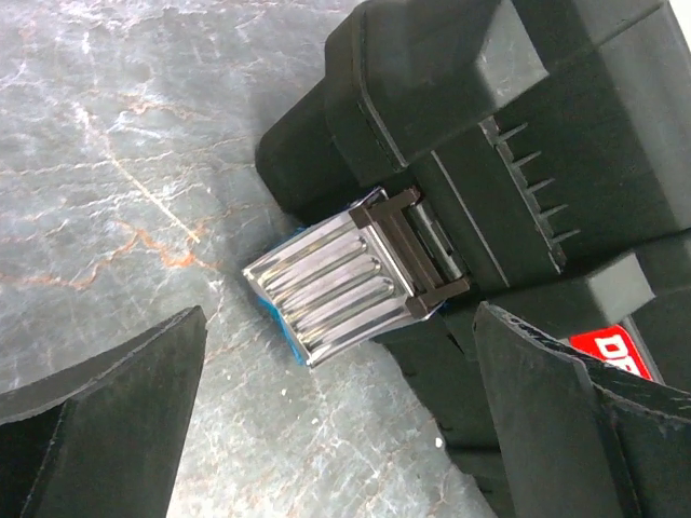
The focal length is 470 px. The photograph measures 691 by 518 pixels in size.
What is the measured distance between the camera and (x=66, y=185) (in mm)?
206

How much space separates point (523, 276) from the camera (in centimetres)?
20.3

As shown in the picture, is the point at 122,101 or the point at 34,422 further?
the point at 122,101

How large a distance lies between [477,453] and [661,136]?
0.753 ft

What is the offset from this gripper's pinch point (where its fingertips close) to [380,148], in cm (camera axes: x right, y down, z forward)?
(1.6, -6.5, 4.5)

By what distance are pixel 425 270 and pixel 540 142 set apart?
0.072 meters

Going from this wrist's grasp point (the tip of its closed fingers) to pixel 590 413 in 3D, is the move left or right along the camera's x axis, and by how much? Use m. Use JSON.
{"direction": "right", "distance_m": 0.044}

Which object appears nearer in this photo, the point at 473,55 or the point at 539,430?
the point at 539,430

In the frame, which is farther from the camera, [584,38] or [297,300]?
[297,300]

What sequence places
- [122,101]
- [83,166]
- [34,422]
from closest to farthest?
1. [34,422]
2. [83,166]
3. [122,101]

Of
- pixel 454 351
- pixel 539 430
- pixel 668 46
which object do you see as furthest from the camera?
pixel 454 351

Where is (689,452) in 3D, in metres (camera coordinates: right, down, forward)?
(0.043, 0.024, 0.057)

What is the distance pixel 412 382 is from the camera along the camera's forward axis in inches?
12.46

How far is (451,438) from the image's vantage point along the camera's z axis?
324 mm

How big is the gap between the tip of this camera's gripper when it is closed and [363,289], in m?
0.083

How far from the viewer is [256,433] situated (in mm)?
236

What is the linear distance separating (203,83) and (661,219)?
24.2 cm

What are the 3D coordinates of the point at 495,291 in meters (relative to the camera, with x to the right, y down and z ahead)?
(0.067, 0.015, 0.211)

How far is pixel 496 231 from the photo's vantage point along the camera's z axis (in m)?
0.199

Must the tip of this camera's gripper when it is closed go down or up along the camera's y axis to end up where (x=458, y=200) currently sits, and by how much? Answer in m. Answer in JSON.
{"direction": "up", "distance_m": 0.044}

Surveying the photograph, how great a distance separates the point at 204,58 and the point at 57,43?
0.080 m

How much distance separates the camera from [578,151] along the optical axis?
0.589 feet

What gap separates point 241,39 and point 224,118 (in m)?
0.065

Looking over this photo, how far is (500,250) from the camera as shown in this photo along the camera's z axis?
0.663ft

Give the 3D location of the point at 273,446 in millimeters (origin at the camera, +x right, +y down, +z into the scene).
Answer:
(-37, 97, 240)

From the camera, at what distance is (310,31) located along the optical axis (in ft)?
1.165

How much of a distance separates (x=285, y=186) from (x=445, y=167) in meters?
0.108
